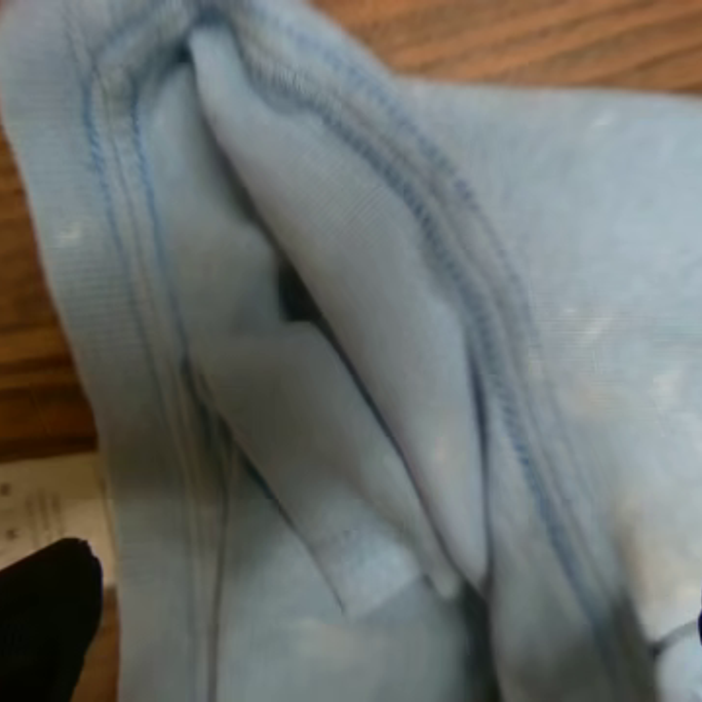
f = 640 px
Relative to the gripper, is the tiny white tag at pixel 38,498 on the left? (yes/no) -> Yes
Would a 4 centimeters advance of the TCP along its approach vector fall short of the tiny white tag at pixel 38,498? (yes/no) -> No
